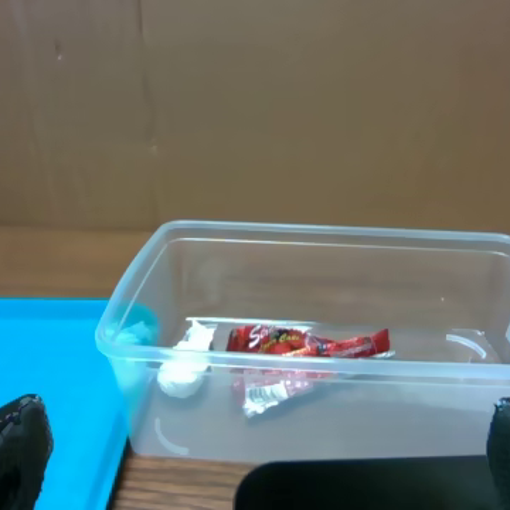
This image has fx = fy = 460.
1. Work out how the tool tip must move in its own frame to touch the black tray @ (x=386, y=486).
7 cm to the right, 16 cm down and 11 cm forward
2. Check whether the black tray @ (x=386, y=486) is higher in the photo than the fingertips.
no
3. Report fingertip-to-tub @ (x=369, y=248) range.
33 cm
